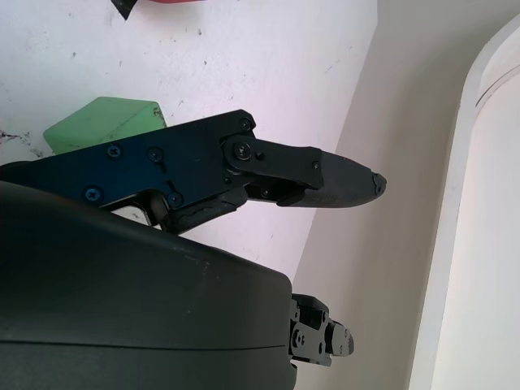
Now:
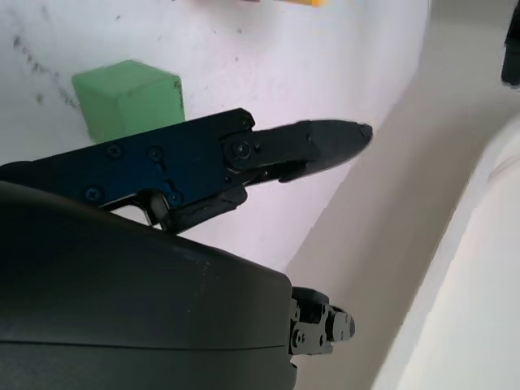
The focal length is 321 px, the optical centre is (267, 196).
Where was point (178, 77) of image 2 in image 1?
[155, 103]
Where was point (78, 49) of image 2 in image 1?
[41, 102]
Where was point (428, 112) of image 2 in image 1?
[396, 61]
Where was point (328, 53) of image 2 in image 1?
[289, 30]
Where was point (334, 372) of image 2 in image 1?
[374, 338]
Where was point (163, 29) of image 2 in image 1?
[123, 54]
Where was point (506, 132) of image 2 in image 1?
[477, 61]
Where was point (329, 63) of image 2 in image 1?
[293, 40]
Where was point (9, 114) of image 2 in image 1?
out of view
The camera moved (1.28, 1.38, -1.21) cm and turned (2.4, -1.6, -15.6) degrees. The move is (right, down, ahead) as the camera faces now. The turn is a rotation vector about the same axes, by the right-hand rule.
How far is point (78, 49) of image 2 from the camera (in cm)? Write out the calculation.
Same point in image 1: (41, 102)
Lens distortion: small
With the camera's turn undone = (41, 102) rotated by (-2.4, 1.6, 15.6) degrees = (88, 64)
Parallax in y = 64 - 49 = 15 px
Pixels from centre = 64 - 196 = -132 px
Depth = (focal length * move down - pixels from centre * move ahead) / parallax = (321 * 1.38 - (-132) * (-1.21)) / 15 = (442.98 - 159.72) / 15 = 283.26 / 15 = 18.9 cm
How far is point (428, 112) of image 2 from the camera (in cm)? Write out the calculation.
Same point in image 1: (396, 61)
Lens distortion: small
With the camera's turn undone = (396, 61) rotated by (-2.4, 1.6, 15.6) degrees = (434, 115)
Parallax in x = 434 - 428 = 6 px, too small to triangulate
Depth: about 109.1 cm
